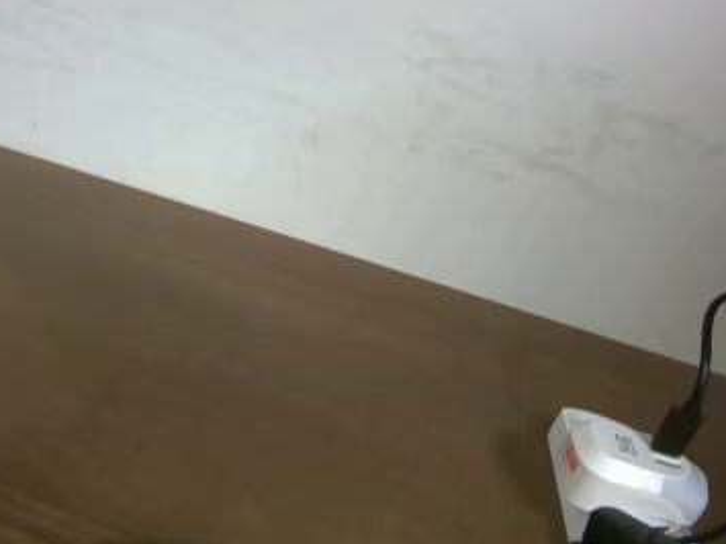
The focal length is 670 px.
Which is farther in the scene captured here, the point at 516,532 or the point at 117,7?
the point at 117,7

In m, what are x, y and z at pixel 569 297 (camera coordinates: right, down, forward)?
(0.185, 0.024, 0.641)

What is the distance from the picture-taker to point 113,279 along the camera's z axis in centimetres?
47.4

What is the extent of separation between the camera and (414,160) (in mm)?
605

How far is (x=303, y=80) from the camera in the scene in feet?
1.923

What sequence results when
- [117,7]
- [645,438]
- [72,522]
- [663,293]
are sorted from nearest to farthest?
[72,522], [645,438], [117,7], [663,293]

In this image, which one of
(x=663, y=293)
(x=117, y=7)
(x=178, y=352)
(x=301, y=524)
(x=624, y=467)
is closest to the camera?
(x=301, y=524)

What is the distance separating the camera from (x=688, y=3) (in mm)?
544

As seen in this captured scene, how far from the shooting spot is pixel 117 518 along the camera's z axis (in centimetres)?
29.0

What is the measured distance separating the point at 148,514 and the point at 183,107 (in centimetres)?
41.1

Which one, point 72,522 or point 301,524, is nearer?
point 72,522

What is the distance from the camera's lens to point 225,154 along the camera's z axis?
61.5 cm

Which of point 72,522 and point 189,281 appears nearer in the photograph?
point 72,522

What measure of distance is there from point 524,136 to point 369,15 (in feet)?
0.543

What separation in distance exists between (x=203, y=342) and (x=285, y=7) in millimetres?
302

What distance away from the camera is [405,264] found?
2.108 feet

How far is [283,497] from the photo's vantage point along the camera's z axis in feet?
1.107

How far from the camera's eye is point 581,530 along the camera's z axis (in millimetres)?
367

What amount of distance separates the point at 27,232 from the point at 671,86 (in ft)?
1.720

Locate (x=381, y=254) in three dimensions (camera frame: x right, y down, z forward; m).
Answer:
(0.015, -0.016, 0.641)

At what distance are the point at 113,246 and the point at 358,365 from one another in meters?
0.222

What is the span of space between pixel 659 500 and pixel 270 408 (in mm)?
213

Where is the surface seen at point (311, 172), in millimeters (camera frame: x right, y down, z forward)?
(-49, -91, 616)
